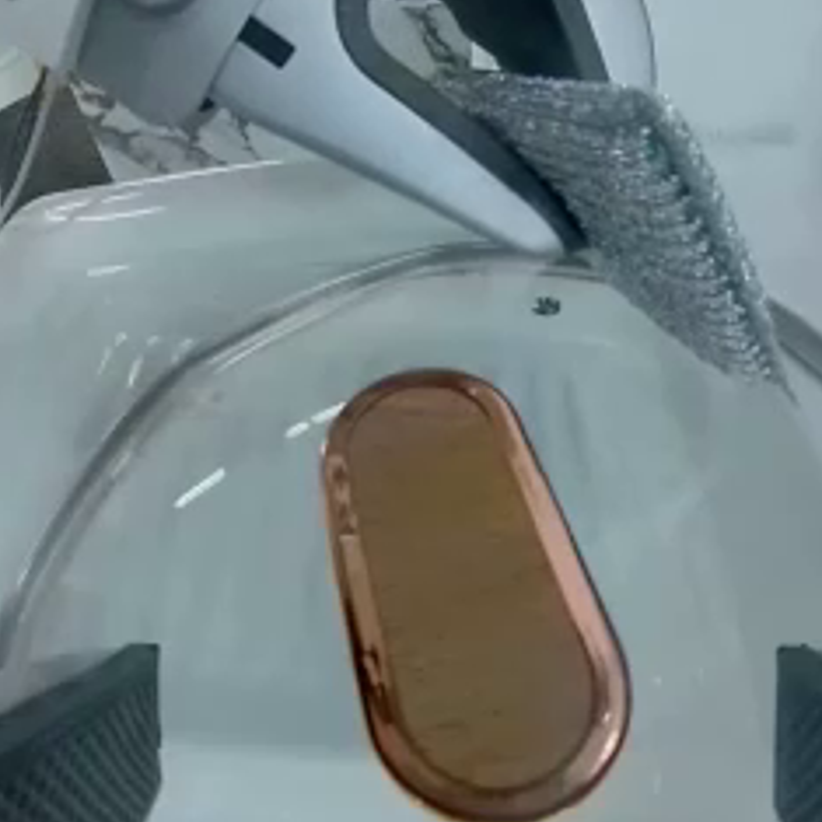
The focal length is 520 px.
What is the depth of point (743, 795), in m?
0.117
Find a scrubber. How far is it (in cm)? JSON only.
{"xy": [666, 225], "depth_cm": 11.1}
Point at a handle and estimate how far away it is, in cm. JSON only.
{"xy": [470, 589], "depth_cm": 7.3}
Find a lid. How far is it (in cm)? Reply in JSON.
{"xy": [753, 540], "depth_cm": 15.4}
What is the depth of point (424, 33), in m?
0.480
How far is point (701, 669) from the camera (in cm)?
14.0
